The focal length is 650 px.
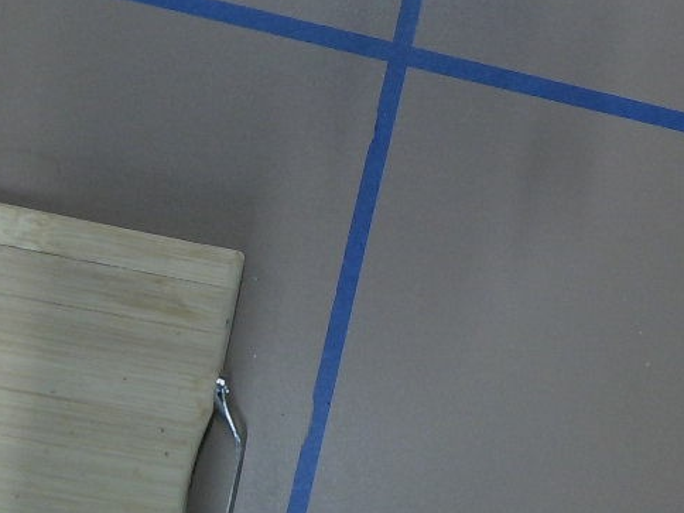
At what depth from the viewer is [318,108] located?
33.9 centimetres

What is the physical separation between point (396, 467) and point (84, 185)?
216 mm

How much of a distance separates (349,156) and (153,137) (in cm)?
10.0

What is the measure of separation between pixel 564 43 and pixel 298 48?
140 millimetres

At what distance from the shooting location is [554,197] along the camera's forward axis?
343mm

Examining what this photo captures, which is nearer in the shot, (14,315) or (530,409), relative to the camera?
(14,315)

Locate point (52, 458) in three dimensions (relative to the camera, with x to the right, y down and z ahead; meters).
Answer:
(-0.140, 0.098, 0.321)

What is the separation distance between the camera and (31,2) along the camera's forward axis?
0.34m

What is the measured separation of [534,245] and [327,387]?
0.13 m

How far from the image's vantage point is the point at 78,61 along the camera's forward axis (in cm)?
33.6

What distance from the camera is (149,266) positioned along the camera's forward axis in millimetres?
322

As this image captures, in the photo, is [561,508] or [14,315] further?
[561,508]

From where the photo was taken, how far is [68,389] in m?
0.32

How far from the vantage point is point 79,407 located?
0.32 meters

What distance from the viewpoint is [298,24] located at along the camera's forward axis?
0.34m

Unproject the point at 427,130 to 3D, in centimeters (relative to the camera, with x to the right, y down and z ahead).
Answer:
(4.5, -6.6, 34.1)

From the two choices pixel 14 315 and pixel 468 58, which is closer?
pixel 14 315

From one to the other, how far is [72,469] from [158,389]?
57mm

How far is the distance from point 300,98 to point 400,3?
72mm

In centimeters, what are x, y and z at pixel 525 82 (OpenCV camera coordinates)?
(9.7, -9.2, 34.2)

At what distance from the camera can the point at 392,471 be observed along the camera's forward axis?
343mm
